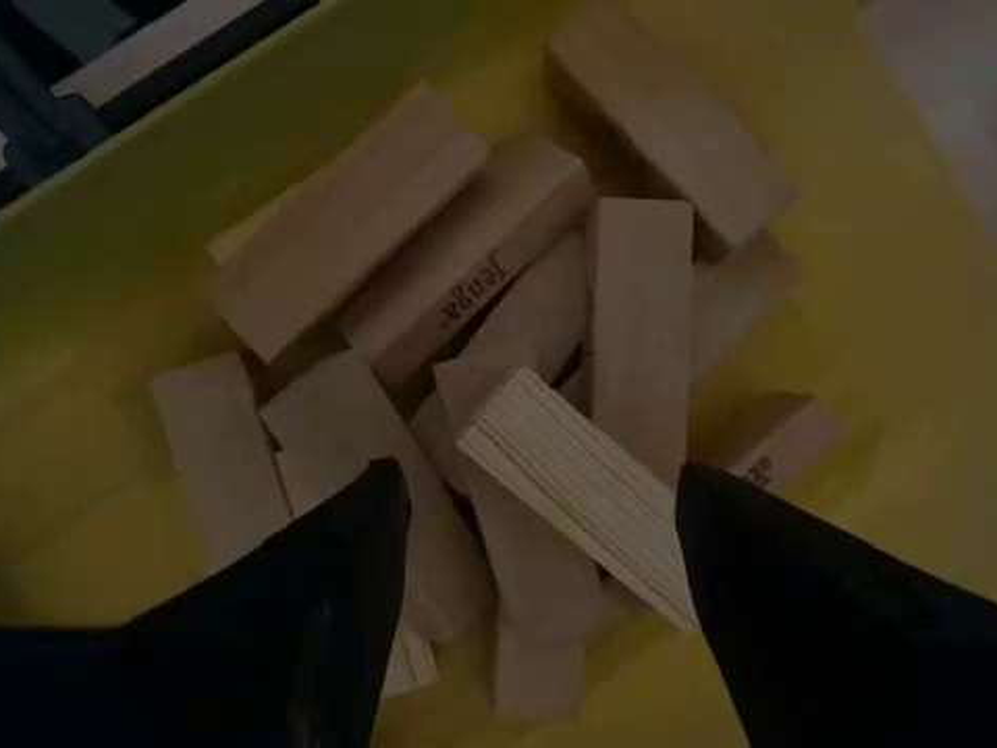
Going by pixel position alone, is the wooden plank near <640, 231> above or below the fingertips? above
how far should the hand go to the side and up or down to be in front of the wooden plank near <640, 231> 2.7 cm to the right, then 3.3 cm up
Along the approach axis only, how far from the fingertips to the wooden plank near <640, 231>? 7.2 cm
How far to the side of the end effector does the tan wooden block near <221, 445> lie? 8.0 cm to the left
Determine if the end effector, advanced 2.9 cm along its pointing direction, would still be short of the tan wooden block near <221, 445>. yes
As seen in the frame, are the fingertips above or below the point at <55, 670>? above
